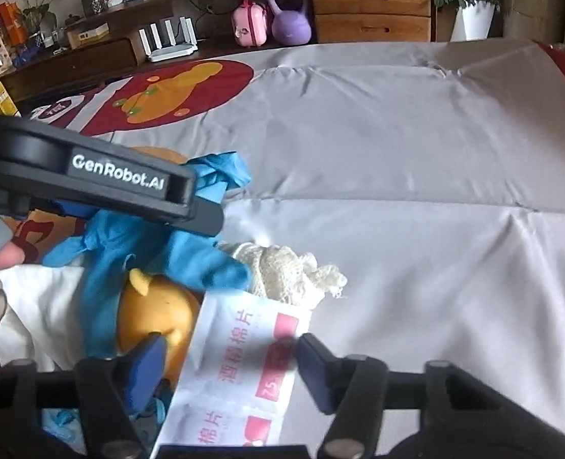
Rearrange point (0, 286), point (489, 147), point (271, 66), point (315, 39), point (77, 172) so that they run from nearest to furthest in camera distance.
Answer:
point (77, 172) < point (0, 286) < point (489, 147) < point (271, 66) < point (315, 39)

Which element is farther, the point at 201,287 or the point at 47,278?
the point at 47,278

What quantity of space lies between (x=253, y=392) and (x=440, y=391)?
7.6 cm

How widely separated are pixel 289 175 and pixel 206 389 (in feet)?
0.674

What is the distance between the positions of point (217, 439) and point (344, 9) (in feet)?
5.315

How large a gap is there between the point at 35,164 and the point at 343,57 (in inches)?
18.96

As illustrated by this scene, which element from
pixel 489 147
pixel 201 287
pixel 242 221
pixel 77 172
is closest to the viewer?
pixel 77 172

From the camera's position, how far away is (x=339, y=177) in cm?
29.7

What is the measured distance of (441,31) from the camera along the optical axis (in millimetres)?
1380

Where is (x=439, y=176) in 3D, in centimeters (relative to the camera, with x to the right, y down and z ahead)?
(12.8, -4.4, 28.8)

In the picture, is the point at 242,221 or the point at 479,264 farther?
the point at 242,221

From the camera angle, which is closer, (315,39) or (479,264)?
(479,264)

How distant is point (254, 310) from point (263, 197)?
156 mm

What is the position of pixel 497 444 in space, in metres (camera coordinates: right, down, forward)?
(0.040, 0.037, 0.052)

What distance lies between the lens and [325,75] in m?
0.447

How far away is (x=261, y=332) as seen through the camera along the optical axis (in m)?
0.139

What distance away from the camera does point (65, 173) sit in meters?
0.108

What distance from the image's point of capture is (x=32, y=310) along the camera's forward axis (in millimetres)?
180

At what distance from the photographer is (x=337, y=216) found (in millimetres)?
256

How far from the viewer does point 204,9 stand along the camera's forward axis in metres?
1.693

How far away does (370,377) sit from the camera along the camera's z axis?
0.084 metres

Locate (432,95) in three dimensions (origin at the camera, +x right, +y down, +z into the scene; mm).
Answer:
(174, -152, 391)

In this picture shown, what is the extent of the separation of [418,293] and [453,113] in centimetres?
24.2
